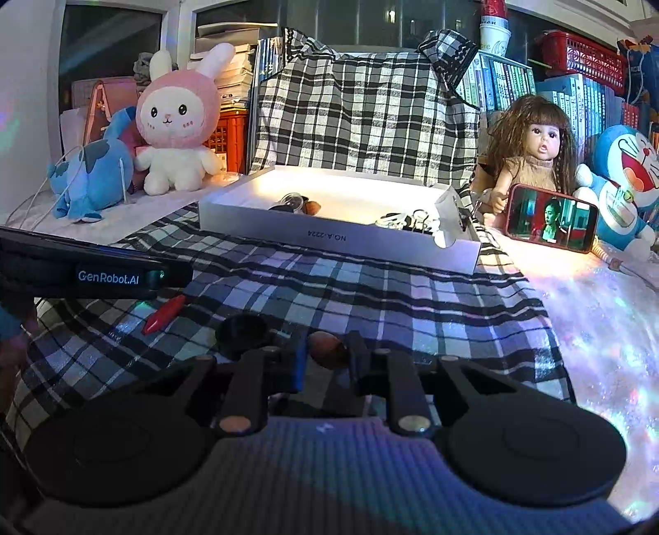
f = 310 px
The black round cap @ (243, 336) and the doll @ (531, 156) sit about 0.477 m from each other.
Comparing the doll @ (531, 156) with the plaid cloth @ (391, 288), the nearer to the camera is the plaid cloth.
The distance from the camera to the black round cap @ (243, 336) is 0.175 m.
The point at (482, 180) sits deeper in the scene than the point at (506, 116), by 0.095 m.
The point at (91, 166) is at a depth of 0.370 m.
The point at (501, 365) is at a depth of 0.169 m.
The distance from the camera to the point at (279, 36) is 0.487 m.
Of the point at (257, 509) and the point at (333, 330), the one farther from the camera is the point at (333, 330).
